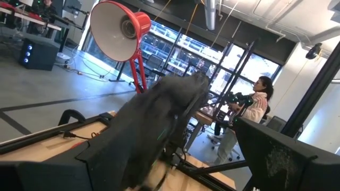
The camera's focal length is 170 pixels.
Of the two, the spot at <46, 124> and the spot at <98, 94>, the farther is the spot at <98, 94>.
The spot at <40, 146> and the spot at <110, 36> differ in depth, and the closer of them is the spot at <110, 36>.
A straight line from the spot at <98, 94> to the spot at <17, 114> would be 5.8 ft long.
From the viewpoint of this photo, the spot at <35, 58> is 11.0 ft away.
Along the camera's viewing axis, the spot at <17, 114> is 6.5 ft out.
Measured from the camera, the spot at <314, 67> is 13.5 ft away.
